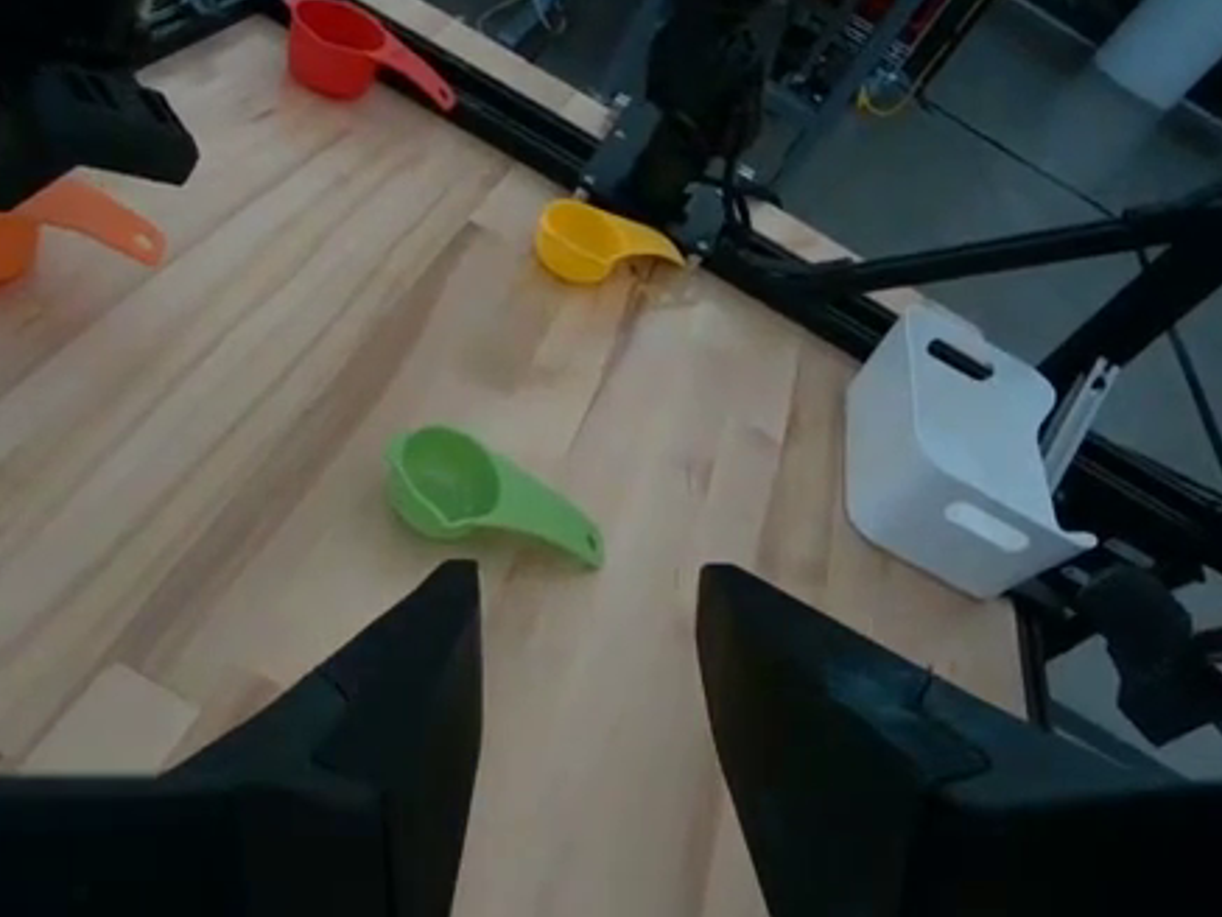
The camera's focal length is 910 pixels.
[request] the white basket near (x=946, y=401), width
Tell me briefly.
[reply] 20.2 cm, roughly.
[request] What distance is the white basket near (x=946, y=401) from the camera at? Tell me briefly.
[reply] Estimated at 66.1 cm.
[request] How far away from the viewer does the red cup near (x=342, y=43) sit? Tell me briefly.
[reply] Depth: 71.3 cm.
